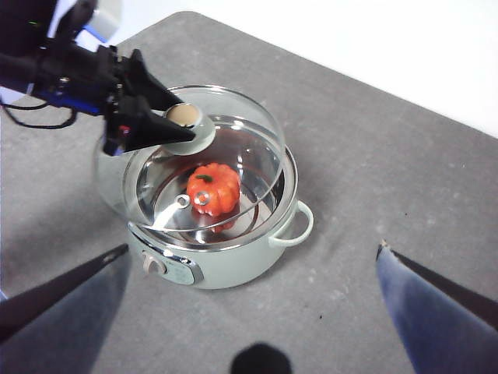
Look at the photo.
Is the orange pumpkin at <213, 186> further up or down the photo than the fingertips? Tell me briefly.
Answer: The orange pumpkin at <213, 186> is further up in the photo.
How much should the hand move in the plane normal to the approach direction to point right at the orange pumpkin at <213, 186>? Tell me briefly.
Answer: The gripper should go 5.8 centimetres left and 10.7 centimetres down.
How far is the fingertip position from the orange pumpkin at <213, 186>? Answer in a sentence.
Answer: The orange pumpkin at <213, 186> lies roughly 36.5 centimetres from the fingertips.
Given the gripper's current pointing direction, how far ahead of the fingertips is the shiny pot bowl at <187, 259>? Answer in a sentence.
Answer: Counting only the direction the gripper points, the shiny pot bowl at <187, 259> is ahead of the jaw tips by 24.8 centimetres.
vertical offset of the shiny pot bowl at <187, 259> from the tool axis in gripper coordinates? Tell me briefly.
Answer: Go 16.4 centimetres down.
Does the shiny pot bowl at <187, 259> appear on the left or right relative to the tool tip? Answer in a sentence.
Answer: Relative to my fingers, the shiny pot bowl at <187, 259> is on my left.
